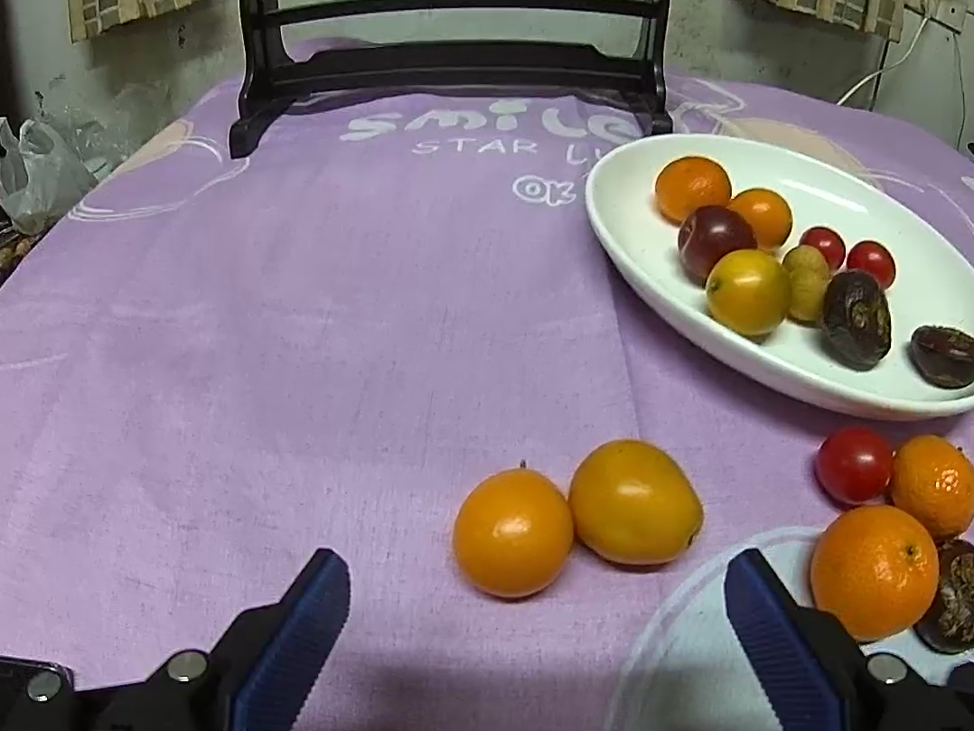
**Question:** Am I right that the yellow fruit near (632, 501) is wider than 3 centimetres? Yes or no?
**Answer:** Yes

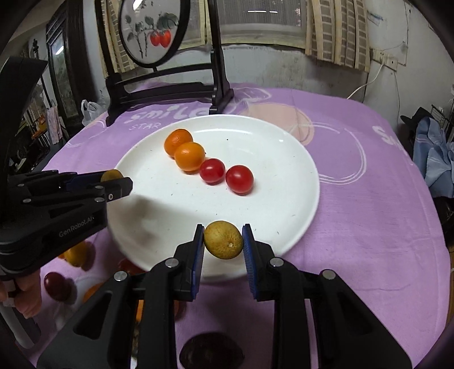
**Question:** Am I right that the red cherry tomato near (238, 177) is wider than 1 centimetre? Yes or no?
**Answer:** Yes

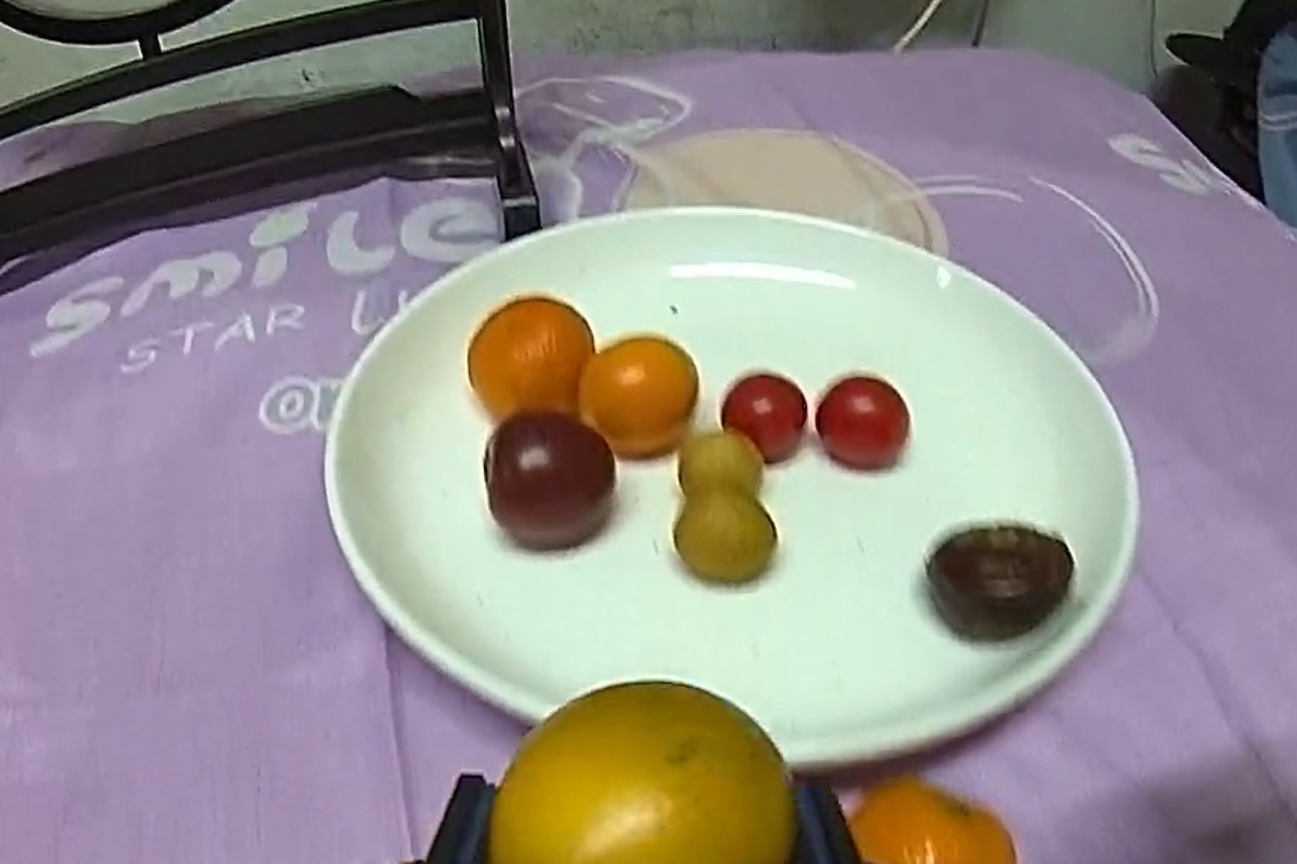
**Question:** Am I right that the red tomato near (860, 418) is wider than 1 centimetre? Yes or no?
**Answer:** Yes

